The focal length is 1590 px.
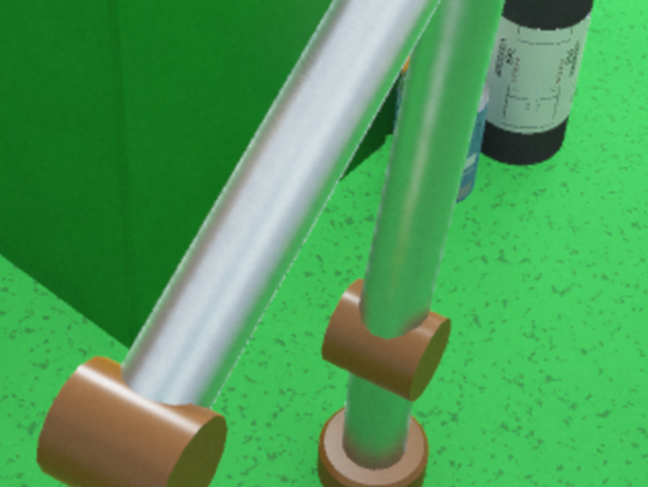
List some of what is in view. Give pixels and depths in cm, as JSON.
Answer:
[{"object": "bottle", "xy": [547, 11], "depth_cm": 125.6}]

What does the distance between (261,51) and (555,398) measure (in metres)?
0.347

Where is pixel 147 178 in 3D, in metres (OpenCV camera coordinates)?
(-0.123, -0.045, 1.110)

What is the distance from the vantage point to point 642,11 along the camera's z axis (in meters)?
1.535

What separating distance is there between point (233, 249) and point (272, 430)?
1.539 ft

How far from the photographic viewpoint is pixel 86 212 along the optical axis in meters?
1.151

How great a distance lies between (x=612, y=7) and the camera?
5.042ft

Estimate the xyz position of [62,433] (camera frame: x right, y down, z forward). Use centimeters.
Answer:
(-11.8, 8.5, 72.2)

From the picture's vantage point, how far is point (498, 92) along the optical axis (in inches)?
52.53

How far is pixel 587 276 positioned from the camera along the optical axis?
4.282ft

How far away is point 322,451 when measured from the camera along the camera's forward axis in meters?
1.139

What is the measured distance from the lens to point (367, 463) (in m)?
1.125

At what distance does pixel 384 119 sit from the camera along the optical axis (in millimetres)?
1369
